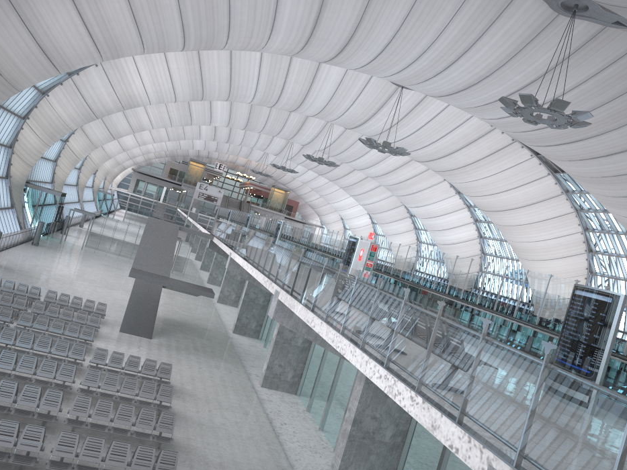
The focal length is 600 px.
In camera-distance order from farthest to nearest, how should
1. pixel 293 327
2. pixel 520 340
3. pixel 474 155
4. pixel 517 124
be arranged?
pixel 474 155
pixel 517 124
pixel 293 327
pixel 520 340

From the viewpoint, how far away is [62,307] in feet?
85.2

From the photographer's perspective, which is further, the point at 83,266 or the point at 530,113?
the point at 83,266

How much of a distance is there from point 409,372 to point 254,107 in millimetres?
57790

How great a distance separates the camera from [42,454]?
1341cm

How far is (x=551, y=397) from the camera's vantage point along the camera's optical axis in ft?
15.2

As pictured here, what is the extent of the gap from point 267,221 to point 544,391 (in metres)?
49.5

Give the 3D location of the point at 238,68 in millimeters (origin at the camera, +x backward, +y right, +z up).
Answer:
(-44014, -5551, 12280)

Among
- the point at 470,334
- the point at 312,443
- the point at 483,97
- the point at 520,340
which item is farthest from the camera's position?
the point at 483,97

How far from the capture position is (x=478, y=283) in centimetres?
1774

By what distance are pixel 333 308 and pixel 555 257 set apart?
1950 inches

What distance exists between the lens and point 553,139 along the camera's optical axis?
35823 mm

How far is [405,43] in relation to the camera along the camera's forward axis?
97.6ft

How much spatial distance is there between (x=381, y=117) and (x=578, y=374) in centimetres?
4544

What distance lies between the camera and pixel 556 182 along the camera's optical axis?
49096 millimetres

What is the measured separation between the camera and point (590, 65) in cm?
2887

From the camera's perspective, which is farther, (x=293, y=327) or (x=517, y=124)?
(x=517, y=124)

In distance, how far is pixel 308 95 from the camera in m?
47.1

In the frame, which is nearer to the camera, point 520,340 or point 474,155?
point 520,340

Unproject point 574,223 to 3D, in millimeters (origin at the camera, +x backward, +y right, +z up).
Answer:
(-51396, 22684, 966)

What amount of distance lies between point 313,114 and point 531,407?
48176mm

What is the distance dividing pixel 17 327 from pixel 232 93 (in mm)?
30605

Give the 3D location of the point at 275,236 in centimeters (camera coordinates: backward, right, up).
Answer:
(-3428, -216, -9)
